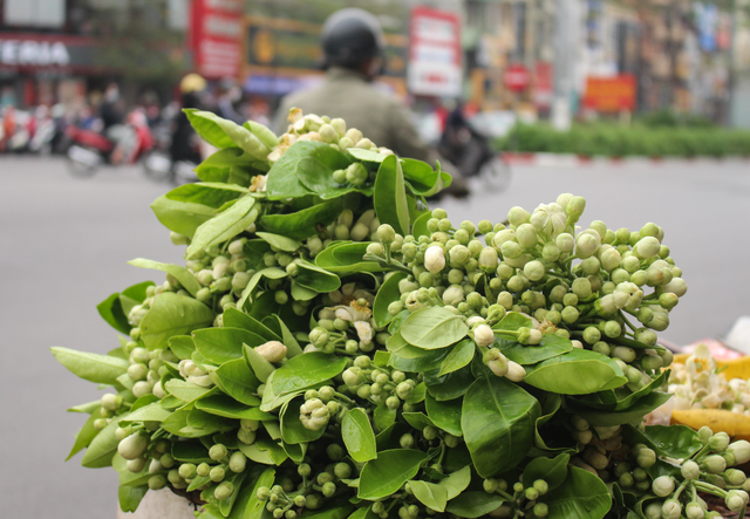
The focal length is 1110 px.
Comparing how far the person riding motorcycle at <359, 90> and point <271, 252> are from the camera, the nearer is point <271, 252>.
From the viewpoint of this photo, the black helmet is 4.87 meters away.
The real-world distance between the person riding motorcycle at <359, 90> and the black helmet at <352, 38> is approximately 0.24 meters.
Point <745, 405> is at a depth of 3.01 meters.
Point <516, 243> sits 2.60 meters from the camera.
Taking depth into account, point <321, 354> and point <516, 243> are 0.55 meters apart.
